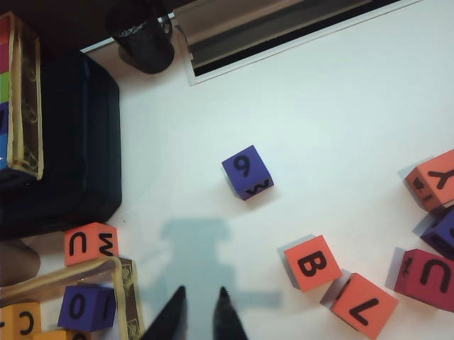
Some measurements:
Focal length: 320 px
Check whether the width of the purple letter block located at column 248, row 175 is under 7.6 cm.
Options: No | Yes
Yes
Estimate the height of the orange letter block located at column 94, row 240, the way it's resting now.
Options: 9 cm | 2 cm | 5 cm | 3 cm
5 cm
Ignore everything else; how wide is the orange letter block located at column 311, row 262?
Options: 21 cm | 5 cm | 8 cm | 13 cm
5 cm
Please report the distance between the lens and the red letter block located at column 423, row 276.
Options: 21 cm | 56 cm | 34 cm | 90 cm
34 cm
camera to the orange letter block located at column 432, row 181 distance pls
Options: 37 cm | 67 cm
37 cm
